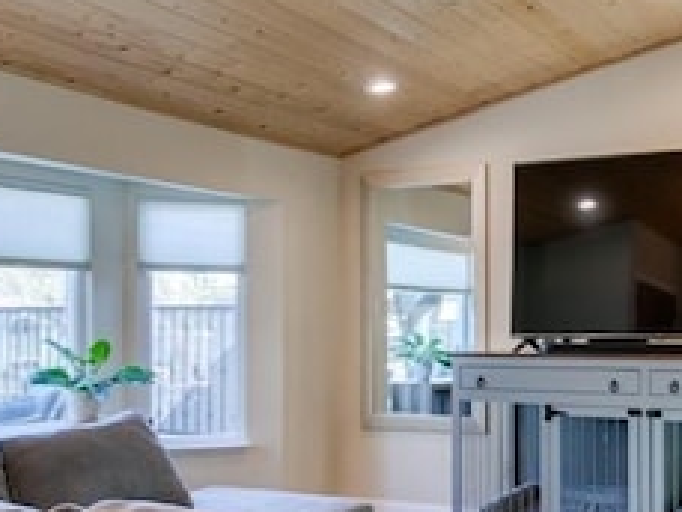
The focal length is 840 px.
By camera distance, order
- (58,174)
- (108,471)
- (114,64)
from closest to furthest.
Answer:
(108,471) → (114,64) → (58,174)

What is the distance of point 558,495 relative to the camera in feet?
13.4

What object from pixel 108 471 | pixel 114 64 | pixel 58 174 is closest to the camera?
pixel 108 471

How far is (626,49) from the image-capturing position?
4.51 metres

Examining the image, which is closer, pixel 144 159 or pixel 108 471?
pixel 108 471

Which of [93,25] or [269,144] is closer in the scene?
[93,25]

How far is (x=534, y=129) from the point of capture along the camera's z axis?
4.93 metres

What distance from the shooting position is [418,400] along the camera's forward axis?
5.47 metres

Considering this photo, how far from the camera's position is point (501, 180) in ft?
16.5

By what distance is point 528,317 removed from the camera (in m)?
4.49

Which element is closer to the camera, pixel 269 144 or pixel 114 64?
pixel 114 64

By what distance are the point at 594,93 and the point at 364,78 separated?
130cm

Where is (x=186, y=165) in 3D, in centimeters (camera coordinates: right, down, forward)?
(-76, -47, 497)

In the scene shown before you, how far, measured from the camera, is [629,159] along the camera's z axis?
423 cm

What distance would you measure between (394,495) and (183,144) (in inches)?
96.2

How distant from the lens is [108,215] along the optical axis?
17.3ft

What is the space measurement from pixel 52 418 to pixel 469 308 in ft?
7.65

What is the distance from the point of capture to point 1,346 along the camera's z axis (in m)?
4.91

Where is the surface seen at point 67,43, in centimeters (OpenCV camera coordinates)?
(-106, -87, 403)

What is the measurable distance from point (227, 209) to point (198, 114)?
2.42 ft

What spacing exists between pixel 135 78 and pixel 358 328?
2.06 metres

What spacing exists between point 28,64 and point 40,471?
6.04 ft

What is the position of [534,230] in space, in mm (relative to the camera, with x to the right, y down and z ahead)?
(1069, -142, 4560)
